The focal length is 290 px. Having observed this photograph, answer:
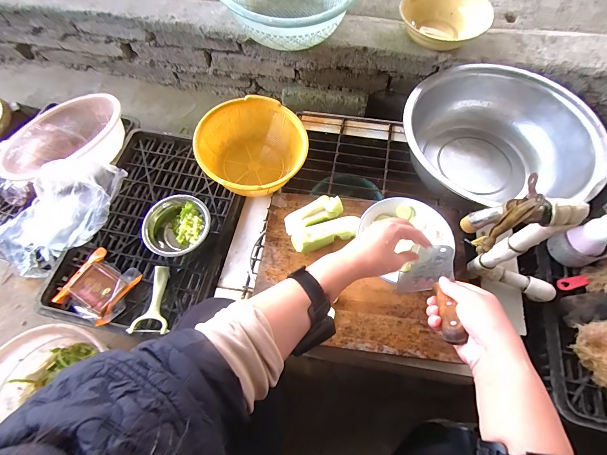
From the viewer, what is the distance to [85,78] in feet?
3.168

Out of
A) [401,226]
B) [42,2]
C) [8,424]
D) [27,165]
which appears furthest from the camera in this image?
[42,2]

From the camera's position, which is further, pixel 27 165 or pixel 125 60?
pixel 125 60

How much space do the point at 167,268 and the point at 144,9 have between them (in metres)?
0.684

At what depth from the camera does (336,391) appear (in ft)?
2.509

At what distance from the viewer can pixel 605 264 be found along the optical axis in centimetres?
54.9

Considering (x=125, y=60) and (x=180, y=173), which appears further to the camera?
(x=125, y=60)

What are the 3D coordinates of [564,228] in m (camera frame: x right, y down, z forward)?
(0.297, 0.001, 0.335)

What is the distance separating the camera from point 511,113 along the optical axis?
27.25 inches

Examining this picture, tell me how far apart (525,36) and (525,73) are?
4.48 inches

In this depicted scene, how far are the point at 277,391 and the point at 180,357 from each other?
567 millimetres

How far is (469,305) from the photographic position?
33.2 centimetres

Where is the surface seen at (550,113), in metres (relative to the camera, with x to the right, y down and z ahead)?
(0.546, -0.253, 0.649)

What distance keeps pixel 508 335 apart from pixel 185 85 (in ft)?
3.347

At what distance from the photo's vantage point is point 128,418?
184 millimetres

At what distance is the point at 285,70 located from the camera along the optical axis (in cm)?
81.0

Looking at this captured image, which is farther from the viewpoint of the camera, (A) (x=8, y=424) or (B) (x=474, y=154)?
(B) (x=474, y=154)

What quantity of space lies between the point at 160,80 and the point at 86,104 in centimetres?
25.7

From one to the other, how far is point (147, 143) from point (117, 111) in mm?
96

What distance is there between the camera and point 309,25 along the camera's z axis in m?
0.597

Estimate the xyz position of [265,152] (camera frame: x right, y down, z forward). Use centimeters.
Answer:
(-9.6, -18.9, 73.8)

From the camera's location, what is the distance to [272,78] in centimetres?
84.3

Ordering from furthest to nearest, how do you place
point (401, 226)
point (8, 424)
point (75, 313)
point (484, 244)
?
point (75, 313) > point (401, 226) > point (484, 244) > point (8, 424)
